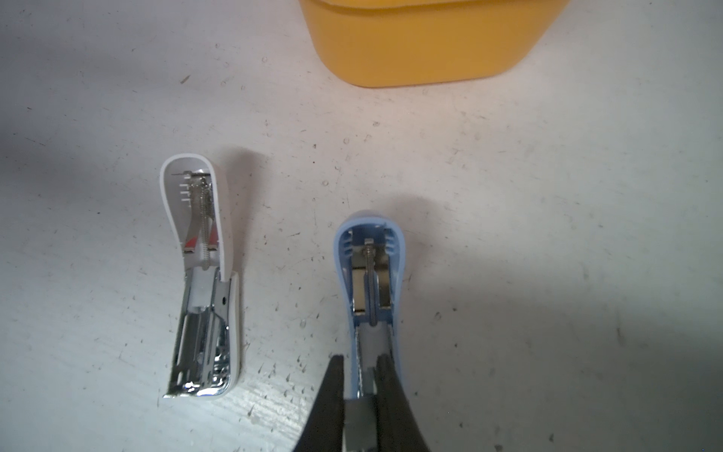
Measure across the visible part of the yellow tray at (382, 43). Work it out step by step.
True size ≈ 12.2 cm
Edges: (313, 43), (534, 43)
Size in pixels = 534 − 313 = 221 px
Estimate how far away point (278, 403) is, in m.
0.128
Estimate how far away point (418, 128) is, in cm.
15.9
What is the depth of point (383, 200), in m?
0.150
